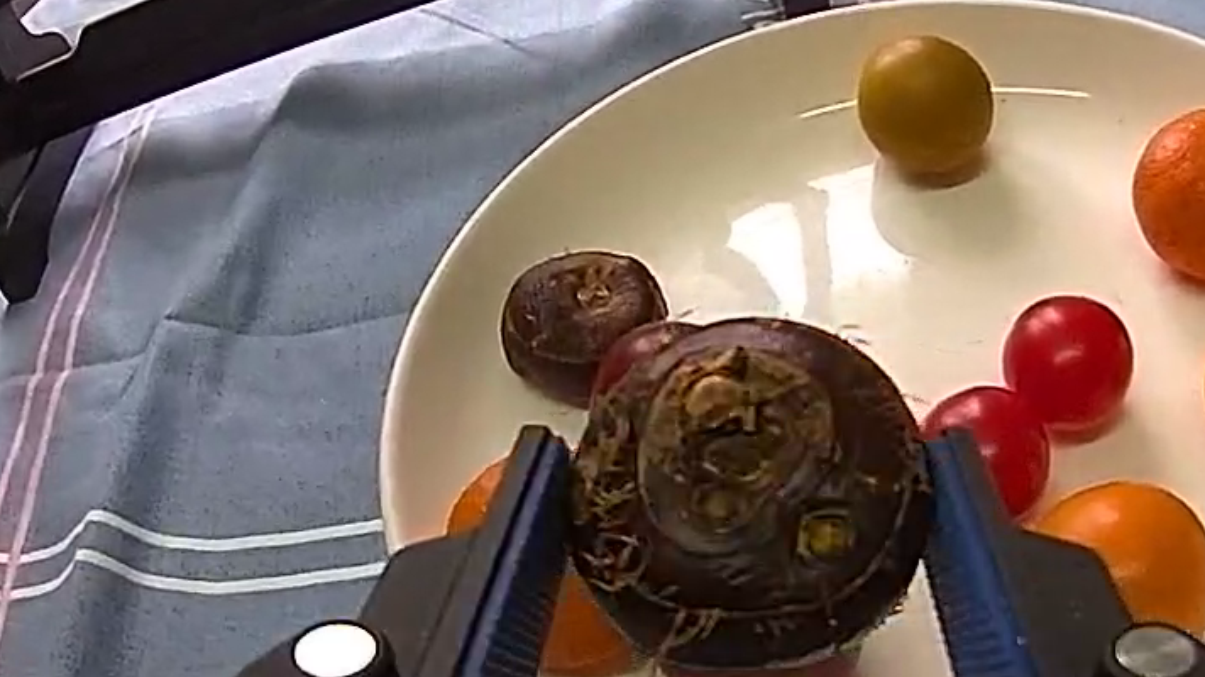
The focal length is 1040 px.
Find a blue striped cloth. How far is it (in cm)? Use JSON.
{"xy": [112, 488], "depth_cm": 24.6}
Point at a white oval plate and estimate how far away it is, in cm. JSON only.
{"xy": [733, 166], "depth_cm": 30.7}
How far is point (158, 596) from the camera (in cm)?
23.2
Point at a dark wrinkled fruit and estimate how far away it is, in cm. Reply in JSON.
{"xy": [752, 503], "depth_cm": 10.4}
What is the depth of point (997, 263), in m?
0.27
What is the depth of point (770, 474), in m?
0.11
